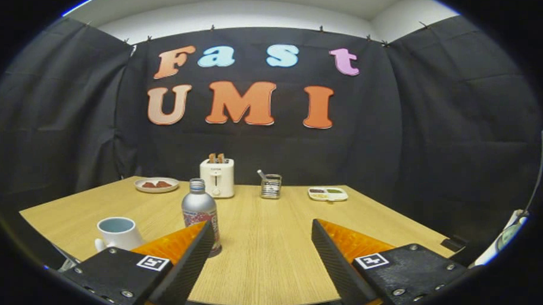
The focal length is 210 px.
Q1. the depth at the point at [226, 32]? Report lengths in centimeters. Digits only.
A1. 99.7

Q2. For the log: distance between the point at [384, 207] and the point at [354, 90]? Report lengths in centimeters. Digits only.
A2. 78.7

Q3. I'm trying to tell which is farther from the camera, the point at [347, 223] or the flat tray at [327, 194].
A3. flat tray at [327, 194]

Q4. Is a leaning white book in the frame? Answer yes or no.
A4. No

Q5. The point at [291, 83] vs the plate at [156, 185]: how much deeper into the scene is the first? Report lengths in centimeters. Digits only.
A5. 24.6

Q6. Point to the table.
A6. [264, 255]

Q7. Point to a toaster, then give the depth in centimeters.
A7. [217, 177], 65.2 centimetres

